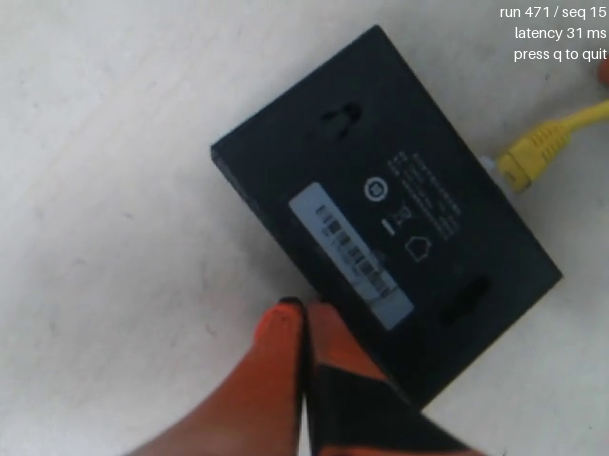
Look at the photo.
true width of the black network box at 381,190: 5.1cm.
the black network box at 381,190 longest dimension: 7.6cm.
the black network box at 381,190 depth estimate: 11.0cm.
